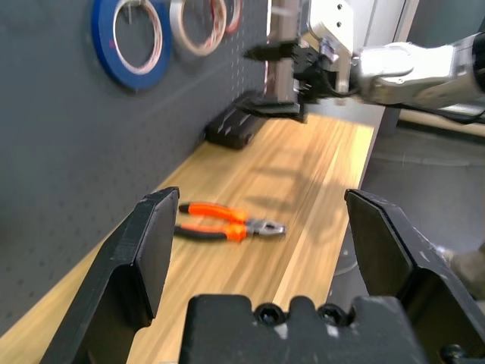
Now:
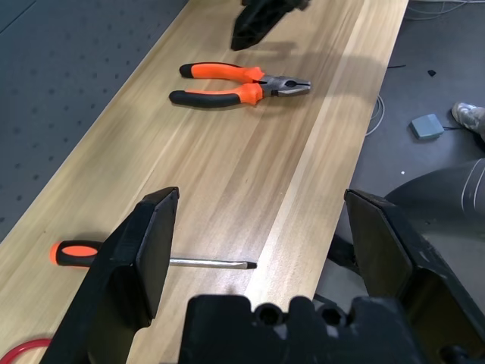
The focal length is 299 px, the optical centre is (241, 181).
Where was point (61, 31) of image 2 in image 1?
[91, 175]
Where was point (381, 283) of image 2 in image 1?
on the gripper
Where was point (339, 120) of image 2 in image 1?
[310, 261]
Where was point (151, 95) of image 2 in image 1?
hidden
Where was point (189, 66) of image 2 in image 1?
[187, 204]
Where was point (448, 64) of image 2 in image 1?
[411, 211]
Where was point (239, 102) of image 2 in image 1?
[225, 239]
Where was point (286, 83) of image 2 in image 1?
[266, 226]
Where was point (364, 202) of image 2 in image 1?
on the gripper
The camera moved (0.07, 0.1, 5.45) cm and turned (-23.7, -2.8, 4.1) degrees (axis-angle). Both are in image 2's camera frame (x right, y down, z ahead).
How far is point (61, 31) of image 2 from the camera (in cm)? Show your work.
Same point in image 1: (91, 175)
Lens distortion: small
With the camera's turn undone = (91, 175) rotated by (23.7, 2.8, -4.1) degrees = (92, 56)
Shift in x = 92 − 61 = 31 px
Pixels from centre = 92 − 241 = -149 px
Depth = (focal length × move right − pixels from centre × move ahead) ÷ shift = (299 × 0.07 − (-149) × 5.45) ÷ 31 = (20.93 − (-812.05)) ÷ 31 = 832.98 ÷ 31 = 26.9 cm
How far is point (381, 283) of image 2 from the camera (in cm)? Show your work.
Same point in image 1: it moves with the camera, so can't triangulate
Estimated depth ≈ 9.0 cm
